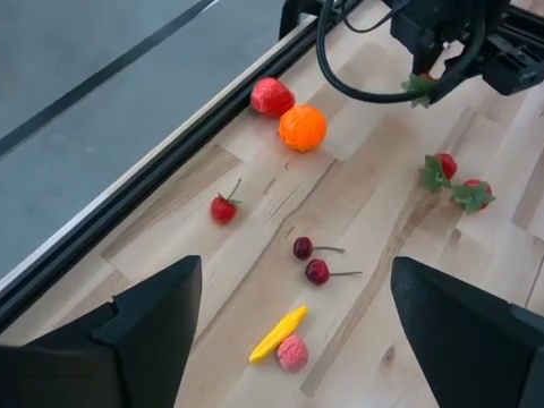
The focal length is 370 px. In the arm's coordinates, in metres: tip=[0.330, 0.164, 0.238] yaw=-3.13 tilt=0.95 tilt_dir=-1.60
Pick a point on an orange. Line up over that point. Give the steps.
Orange: pixel (303, 124)
Where the gripper would land: (265, 390)
Offset right in the picture: about 0.039 m
Offset up in the picture: about 0.254 m
Picture right, in the arm's axes = (cos(yaw), sin(yaw)) = (cos(-3.13), sin(-3.13)) = (-1.000, -0.012)
Picture up, in the arm's axes = (-sin(yaw), cos(yaw)) = (0.012, -1.000)
Move = offset right * picture right + offset up * picture up = 0.039 * (-1.000, -0.012) + 0.254 * (0.012, -1.000) = (-0.036, -0.254) m
Target = tip + move = (0.330, 0.164) + (-0.036, -0.254) = (0.294, -0.090) m
Distance to move = sqrt((-0.036)^2 + (-0.254)^2) = 0.257 m
Lined up to begin with (within 0.02 m)? 0.257 >= 0.02, so no
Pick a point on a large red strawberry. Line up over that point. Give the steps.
Large red strawberry: pixel (472, 196)
Where the gripper would land: (265, 390)
Offset right in the picture: about 0.209 m
Offset up in the picture: about 0.173 m
Picture right, in the arm's axes = (cos(yaw), sin(yaw)) = (cos(-3.13), sin(-3.13)) = (-1.000, -0.012)
Picture up, in the arm's axes = (-sin(yaw), cos(yaw)) = (0.012, -1.000)
Move = offset right * picture right + offset up * picture up = 0.209 * (-1.000, -0.012) + 0.173 * (0.012, -1.000) = (-0.207, -0.176) m
Target = tip + move = (0.330, 0.164) + (-0.207, -0.176) = (0.123, -0.012) m
Distance to move = sqrt((-0.207)^2 + (-0.176)^2) = 0.272 m
Lined up to begin with (within 0.02 m)? 0.272 >= 0.02, so no
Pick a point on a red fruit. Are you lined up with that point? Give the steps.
Red fruit: pixel (273, 98)
Where the gripper would land: (265, 390)
Offset right in the picture: about 0.007 m
Offset up in the picture: about 0.292 m
Picture right, in the arm's axes = (cos(yaw), sin(yaw)) = (cos(-3.13), sin(-3.13)) = (-1.000, -0.012)
Picture up, in the arm's axes = (-sin(yaw), cos(yaw)) = (0.012, -1.000)
Move = offset right * picture right + offset up * picture up = 0.007 * (-1.000, -0.012) + 0.292 * (0.012, -1.000) = (-0.003, -0.292) m
Target = tip + move = (0.330, 0.164) + (-0.003, -0.292) = (0.327, -0.128) m
Distance to move = sqrt((-0.003)^2 + (-0.292)^2) = 0.292 m
Lined up (within 0.02 m)? 0.292 >= 0.02, so no
